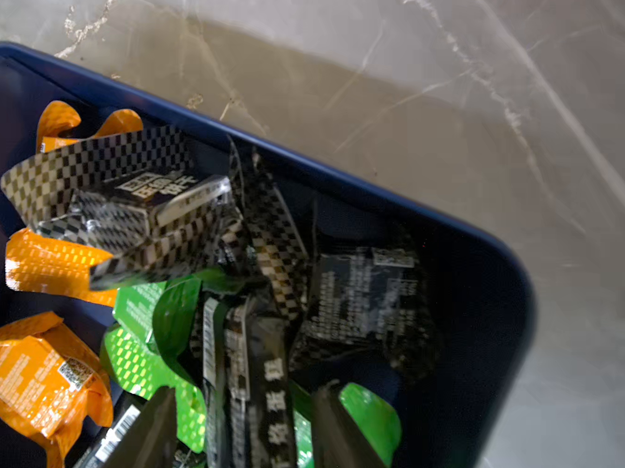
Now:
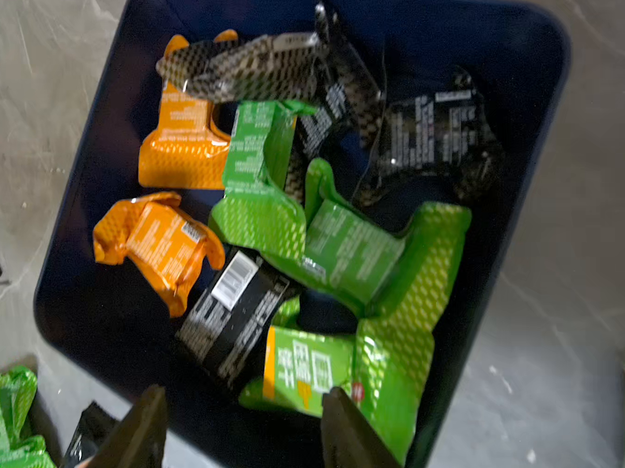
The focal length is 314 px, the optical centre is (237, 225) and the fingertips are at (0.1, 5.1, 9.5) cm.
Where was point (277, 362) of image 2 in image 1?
out of view
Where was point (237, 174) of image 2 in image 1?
[129, 317]
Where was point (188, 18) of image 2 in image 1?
[69, 89]
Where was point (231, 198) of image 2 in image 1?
[124, 334]
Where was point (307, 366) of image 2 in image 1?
out of view
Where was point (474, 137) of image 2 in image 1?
[412, 317]
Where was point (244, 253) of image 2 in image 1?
[139, 405]
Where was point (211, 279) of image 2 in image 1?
[96, 436]
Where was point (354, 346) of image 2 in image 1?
out of view
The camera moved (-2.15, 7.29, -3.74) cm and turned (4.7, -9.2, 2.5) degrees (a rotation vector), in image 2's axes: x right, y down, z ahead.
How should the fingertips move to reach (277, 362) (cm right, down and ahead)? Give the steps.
In image 1: out of view, so can't triangulate
Depth: about 15.1 cm
Right of the camera: about 1.9 cm
Down from the camera: about 6.1 cm
From the fingertips = (right, down, depth) - fingertips = (1.9, 6.1, 15.1) - (0.1, 5.1, 9.5) = (1.8, 1.0, 5.6) cm
If I closed now, would that point be between the fingertips? no
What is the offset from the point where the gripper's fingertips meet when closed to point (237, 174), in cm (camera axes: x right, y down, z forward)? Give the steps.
In image 1: (129, 317)
Lens distortion: small
Without the rotation = (129, 317) rotated by (-4.7, 9.2, -2.5) degrees = (185, 345)
Parallax in y = 345 - 174 = 171 px
Pixels from centre = 345 - 225 = 120 px
Depth = (focal length * move down - pixels from centre * move ahead) / parallax = (314 * 7.29 - 120 * (-3.74)) / 171 = (2289.06 - (-448.8)) / 171 = 2737.86 / 171 = 16.0 cm
Right of the camera: about 0.0 cm
Down from the camera: about -2.4 cm
From the fingertips = (right, down, depth) - fingertips = (0.0, -2.4, 16.0) - (0.1, 5.1, 9.5) = (-0.1, -7.5, 6.5) cm
If I closed now, would that point be between the fingertips? no
